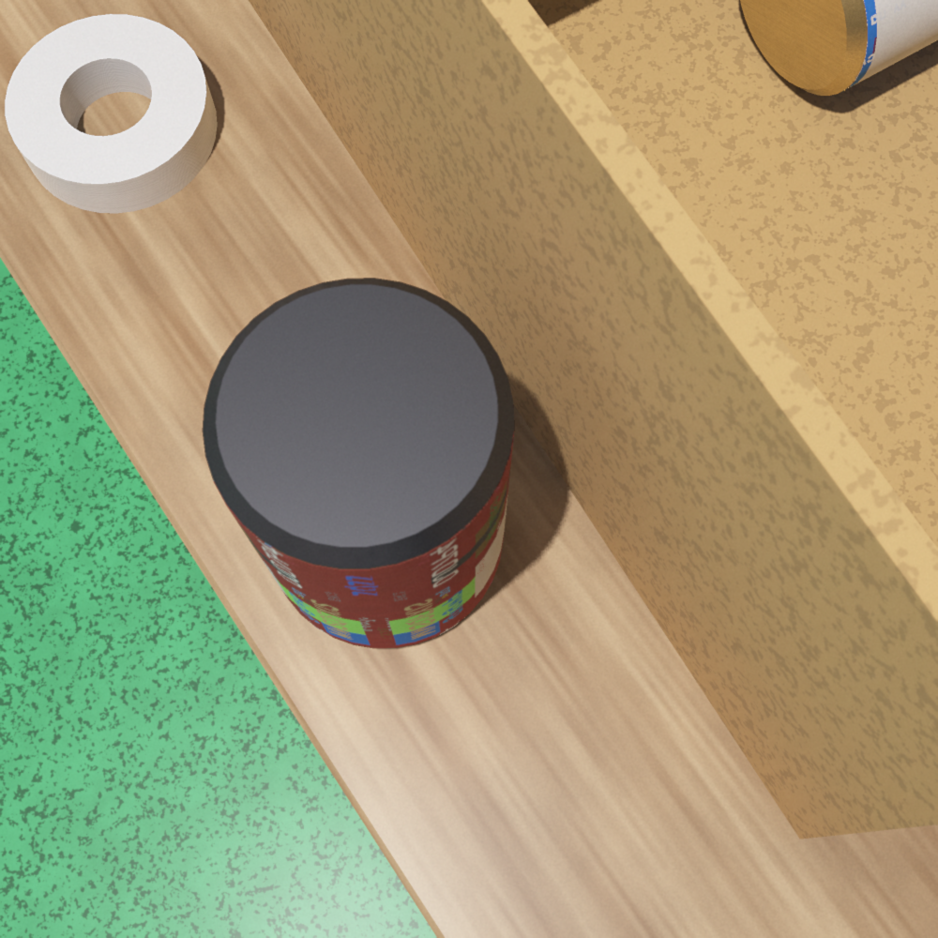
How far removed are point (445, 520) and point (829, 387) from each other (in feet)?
0.595

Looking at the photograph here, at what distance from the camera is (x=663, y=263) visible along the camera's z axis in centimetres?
23.0

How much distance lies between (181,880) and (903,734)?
0.954 meters

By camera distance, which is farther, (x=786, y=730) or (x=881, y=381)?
(x=881, y=381)

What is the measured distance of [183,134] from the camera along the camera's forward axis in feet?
1.346

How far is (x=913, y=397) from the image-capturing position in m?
0.396

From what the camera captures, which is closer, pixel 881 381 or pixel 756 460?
pixel 756 460

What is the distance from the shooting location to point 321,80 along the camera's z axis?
16.15 inches

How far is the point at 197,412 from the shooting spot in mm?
398

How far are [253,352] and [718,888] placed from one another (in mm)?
206

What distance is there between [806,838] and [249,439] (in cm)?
20.0

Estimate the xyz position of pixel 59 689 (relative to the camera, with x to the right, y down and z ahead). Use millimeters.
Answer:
(-386, 208, 1127)

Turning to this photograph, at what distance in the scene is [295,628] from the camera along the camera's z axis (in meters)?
0.374

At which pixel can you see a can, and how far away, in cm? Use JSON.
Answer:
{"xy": [366, 456], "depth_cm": 27.6}

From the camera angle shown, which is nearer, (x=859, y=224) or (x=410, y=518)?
(x=410, y=518)

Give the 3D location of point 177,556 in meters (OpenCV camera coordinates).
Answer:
(-0.285, 0.086, 1.169)

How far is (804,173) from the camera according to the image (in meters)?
0.424

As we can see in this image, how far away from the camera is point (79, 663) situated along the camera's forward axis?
1.135m
